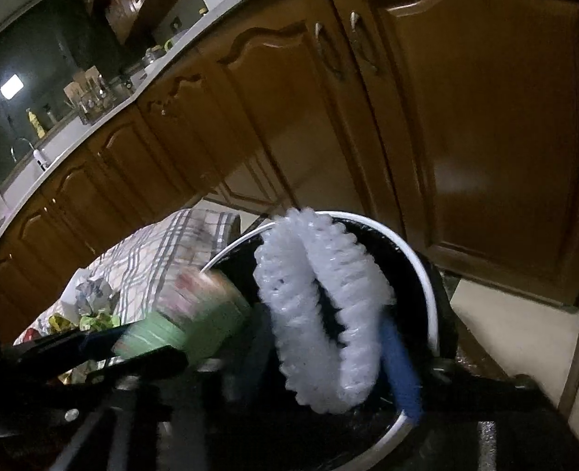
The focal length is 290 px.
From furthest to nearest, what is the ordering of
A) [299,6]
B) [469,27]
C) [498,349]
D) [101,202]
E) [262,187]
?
[101,202] > [262,187] > [498,349] > [299,6] > [469,27]

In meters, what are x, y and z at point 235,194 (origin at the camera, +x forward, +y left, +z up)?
(1.213, 0.234, 0.175)

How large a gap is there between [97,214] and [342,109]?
140.2 centimetres

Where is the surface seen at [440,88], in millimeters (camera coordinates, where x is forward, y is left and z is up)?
(337, -215, 218)

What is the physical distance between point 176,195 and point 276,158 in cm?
100.5

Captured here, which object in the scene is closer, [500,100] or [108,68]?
[500,100]

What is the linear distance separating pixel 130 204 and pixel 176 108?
2.237 ft

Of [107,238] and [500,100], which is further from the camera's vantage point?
[107,238]

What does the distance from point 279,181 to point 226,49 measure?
427mm

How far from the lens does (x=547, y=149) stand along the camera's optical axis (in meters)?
0.267

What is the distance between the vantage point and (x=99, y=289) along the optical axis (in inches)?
12.48

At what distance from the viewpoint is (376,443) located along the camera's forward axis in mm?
92

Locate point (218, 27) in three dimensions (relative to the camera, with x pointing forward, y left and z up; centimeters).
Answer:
(52.3, 18.0, 47.6)

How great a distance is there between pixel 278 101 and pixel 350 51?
0.801 ft

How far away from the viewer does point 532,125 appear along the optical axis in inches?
10.46

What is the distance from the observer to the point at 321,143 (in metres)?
0.616

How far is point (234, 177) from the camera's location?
108.9 centimetres

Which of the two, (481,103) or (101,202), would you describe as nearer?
(481,103)

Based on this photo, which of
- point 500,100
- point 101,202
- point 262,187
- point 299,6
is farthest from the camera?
point 101,202

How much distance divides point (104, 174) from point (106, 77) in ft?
2.463

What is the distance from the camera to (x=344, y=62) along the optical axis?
1.358ft

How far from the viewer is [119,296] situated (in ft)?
1.100

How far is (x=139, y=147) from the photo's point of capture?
4.489 ft
